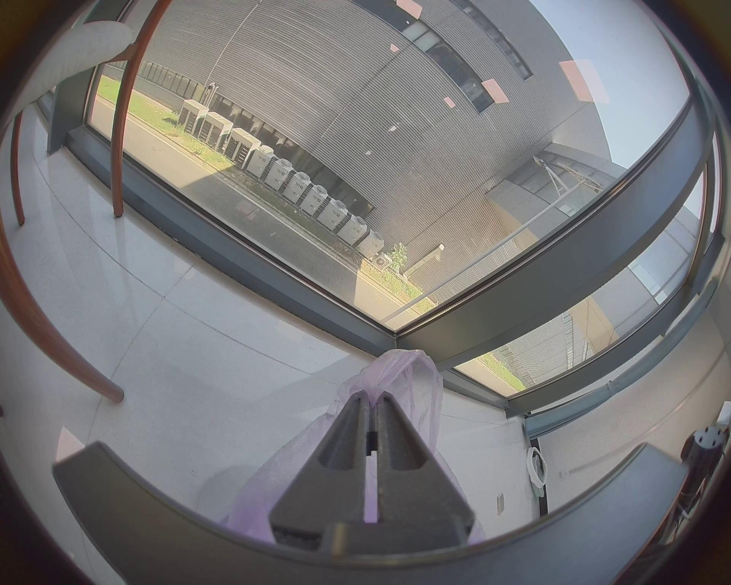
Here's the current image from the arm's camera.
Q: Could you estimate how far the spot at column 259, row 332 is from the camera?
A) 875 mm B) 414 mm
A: B)
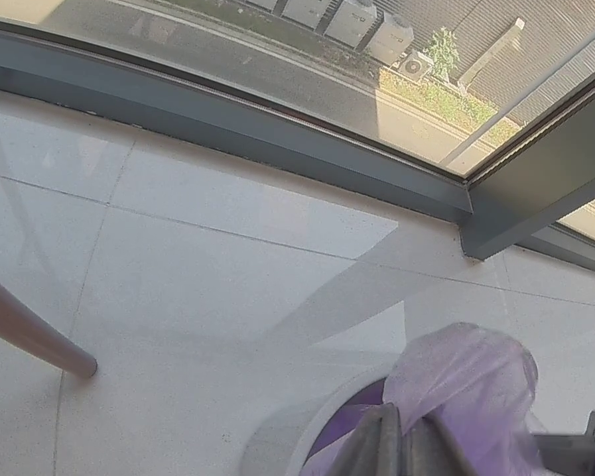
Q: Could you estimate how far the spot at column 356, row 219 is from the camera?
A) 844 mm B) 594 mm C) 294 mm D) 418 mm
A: B)
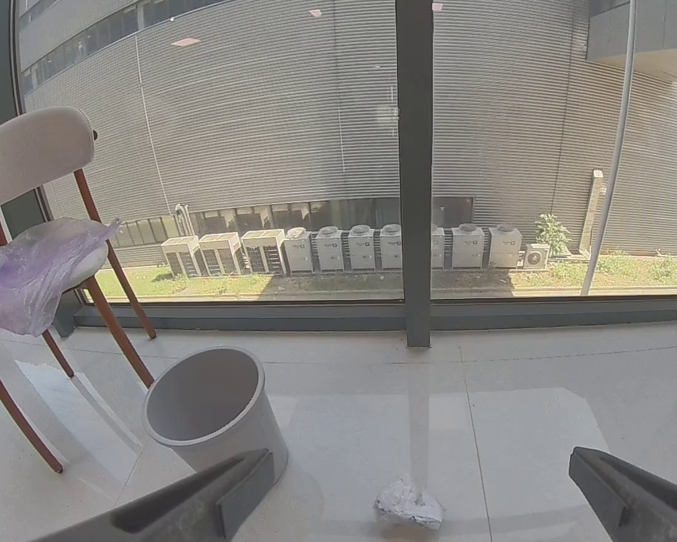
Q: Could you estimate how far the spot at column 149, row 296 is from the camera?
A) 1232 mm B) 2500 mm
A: A)
